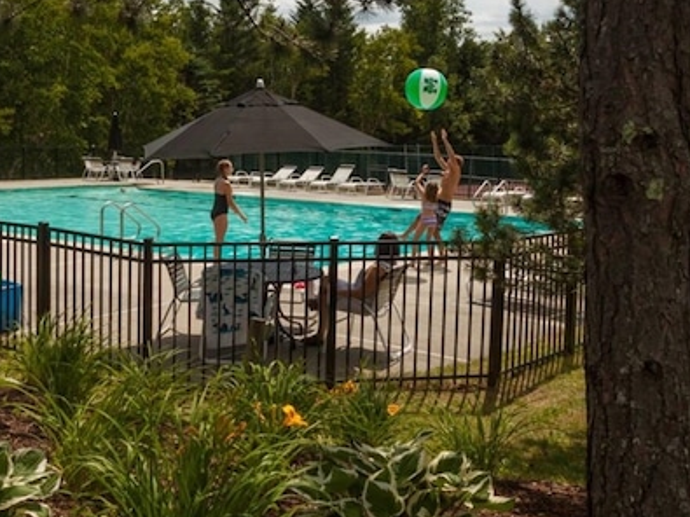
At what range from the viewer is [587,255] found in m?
2.38

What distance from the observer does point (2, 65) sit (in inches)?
1325

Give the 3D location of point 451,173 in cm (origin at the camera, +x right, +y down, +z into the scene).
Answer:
(160, -128, 1462)

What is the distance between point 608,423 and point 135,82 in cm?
3732

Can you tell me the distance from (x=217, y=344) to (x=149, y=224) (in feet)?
52.8

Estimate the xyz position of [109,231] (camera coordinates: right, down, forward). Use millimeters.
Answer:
(-5739, -655, 23060)

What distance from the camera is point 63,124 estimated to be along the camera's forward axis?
117ft

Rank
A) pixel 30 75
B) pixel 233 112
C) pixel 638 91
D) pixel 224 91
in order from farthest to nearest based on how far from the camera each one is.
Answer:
pixel 224 91 → pixel 30 75 → pixel 233 112 → pixel 638 91

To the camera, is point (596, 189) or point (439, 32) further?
point (439, 32)

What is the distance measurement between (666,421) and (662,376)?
11cm

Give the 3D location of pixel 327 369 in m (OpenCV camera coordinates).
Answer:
(-0.13, 0.82, 7.18)

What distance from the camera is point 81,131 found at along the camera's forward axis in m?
37.3

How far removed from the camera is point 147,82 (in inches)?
1477

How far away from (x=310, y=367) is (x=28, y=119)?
1199 inches

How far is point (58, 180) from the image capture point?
33.2 metres

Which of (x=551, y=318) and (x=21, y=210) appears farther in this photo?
(x=21, y=210)

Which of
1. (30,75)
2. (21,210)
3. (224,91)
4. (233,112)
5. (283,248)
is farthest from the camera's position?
(224,91)

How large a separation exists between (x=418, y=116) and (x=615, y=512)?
44898 mm

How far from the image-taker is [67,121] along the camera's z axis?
36.2 m

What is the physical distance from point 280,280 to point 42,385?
10.2 ft

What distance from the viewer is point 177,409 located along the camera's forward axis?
3.69 meters

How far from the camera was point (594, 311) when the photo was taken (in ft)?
7.82

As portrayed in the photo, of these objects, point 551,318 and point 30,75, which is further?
point 30,75
